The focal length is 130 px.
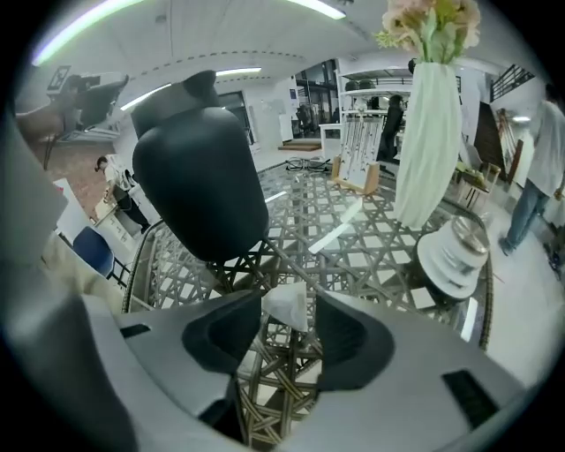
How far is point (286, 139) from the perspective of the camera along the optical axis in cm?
477.6

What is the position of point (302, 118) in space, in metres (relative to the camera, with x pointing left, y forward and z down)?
(-0.685, 4.422, -4.307)

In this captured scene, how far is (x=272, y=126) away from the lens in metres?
4.281

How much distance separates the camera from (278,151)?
430.2 centimetres

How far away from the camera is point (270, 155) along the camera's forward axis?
392.7 centimetres

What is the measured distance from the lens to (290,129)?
4.604 m

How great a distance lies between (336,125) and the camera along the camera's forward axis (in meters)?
1.488

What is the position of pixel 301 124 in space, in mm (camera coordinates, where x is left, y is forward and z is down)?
(-656, 4547, -4132)

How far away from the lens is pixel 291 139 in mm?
4852

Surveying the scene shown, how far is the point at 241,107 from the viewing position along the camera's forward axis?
3.769 metres

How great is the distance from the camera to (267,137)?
443.3 cm
